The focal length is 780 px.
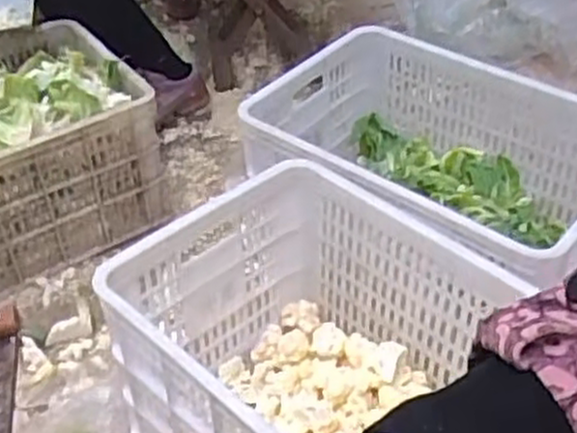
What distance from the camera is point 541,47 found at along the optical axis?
1.802 meters

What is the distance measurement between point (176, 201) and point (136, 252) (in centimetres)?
59.7

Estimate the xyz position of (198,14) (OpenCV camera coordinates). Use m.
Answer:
(-0.274, -0.618, 2.376)

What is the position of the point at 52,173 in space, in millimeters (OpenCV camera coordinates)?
(-383, -70, 1276)

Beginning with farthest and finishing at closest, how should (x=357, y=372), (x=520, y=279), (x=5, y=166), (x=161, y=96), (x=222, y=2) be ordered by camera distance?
(x=222, y=2) > (x=161, y=96) > (x=5, y=166) > (x=357, y=372) > (x=520, y=279)

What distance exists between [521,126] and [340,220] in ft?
1.318

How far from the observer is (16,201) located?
1.269 m

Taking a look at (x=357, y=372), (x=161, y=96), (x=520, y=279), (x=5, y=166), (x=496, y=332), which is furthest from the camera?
(x=161, y=96)

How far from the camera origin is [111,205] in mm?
1389

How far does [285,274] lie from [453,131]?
42.3cm

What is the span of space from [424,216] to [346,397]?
0.846 feet

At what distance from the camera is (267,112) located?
127.2 centimetres

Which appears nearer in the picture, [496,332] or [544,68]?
[496,332]

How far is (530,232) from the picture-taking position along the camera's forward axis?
1.298 m

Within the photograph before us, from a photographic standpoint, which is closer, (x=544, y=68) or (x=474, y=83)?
(x=474, y=83)

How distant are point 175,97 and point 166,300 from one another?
0.815 m

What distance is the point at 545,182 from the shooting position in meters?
1.279

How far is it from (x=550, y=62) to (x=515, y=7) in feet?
0.503

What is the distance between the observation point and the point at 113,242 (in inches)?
55.97

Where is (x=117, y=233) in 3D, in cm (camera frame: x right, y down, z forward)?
(-31.1, 3.1, 142.5)

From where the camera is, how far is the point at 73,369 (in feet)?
3.908

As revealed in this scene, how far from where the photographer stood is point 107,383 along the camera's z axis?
110.7 centimetres
